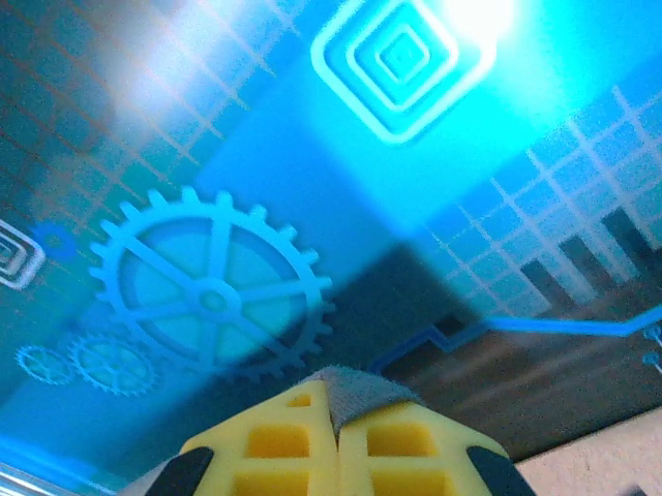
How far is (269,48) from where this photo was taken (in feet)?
1.061

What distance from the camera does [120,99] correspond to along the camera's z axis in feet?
1.163

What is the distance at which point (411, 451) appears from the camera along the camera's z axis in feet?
0.238

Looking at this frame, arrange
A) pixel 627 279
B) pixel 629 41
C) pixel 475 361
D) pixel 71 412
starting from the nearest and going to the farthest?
pixel 629 41 → pixel 627 279 → pixel 475 361 → pixel 71 412

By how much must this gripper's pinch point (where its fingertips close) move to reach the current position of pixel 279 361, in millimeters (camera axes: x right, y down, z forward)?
(-70, 107, 431)

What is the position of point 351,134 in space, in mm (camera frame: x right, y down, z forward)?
(16, -104, 358)

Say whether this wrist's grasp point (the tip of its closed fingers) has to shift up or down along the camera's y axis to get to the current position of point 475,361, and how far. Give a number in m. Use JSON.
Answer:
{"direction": "down", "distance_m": 0.099}

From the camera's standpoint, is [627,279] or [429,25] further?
[627,279]

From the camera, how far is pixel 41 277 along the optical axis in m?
0.474

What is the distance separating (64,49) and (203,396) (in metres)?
0.447

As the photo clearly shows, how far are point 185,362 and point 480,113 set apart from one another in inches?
18.14

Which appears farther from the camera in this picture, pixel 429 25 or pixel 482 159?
pixel 482 159

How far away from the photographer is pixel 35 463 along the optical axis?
716mm

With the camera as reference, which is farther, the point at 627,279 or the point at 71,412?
the point at 71,412

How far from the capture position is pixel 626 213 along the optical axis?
37.5 centimetres

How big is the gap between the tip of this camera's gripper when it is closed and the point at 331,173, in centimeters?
30.5

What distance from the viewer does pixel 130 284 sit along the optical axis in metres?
0.472

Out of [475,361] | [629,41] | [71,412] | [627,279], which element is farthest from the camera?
[71,412]

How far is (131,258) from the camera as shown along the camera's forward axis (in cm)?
45.0

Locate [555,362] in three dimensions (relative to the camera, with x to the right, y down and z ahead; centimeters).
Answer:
(26.9, 13.2, 48.3)

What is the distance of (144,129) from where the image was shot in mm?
368

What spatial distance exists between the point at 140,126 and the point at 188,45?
0.089 meters

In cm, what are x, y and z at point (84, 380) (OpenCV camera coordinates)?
(-35.7, 18.5, 57.6)

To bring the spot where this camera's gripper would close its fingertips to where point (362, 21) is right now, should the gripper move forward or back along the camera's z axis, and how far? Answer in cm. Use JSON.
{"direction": "forward", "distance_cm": 21.5}

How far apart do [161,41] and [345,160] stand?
18.0 centimetres

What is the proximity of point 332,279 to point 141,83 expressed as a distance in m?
0.261

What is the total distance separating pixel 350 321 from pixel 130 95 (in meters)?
0.321
